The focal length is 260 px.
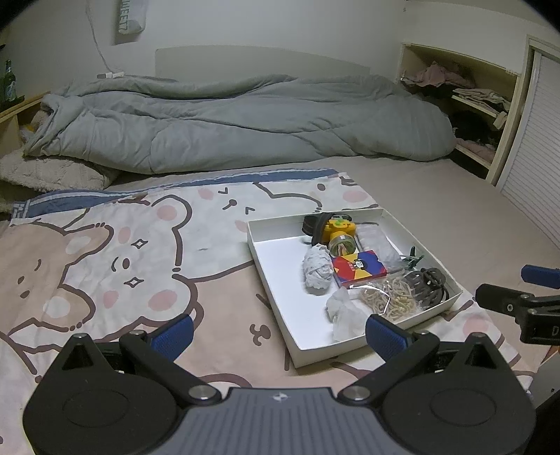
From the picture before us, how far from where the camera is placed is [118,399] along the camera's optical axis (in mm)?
50

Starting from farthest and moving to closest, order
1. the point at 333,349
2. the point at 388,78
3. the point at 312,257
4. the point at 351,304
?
the point at 388,78, the point at 312,257, the point at 351,304, the point at 333,349

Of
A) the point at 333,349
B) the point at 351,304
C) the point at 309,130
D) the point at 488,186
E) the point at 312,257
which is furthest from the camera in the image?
the point at 488,186

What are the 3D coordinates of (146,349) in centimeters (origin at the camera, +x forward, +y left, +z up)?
(7.9, 4.6, -3.3)

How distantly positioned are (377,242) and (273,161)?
0.456m

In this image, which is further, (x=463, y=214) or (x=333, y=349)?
(x=463, y=214)

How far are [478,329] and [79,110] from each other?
109.4 centimetres

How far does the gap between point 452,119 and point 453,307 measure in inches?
54.69

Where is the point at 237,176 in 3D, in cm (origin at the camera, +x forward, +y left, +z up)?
(68.5, 11.4, 21.5)

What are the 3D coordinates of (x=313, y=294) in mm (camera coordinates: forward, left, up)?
(414, -54, -62)

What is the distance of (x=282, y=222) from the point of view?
497 mm

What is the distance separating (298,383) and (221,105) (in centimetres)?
86.7

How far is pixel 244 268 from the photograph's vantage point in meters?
0.447

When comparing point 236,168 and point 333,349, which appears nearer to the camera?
point 333,349

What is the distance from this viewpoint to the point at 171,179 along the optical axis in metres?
0.692

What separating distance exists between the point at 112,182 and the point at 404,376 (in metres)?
0.871

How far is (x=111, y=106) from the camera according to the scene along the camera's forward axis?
622 mm

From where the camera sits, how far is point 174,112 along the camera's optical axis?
73.2cm

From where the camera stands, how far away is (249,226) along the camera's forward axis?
45.6 centimetres

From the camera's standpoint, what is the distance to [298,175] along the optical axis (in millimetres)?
722

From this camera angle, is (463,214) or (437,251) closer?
(437,251)

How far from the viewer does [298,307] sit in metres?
0.392

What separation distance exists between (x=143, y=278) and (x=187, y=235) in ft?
0.423
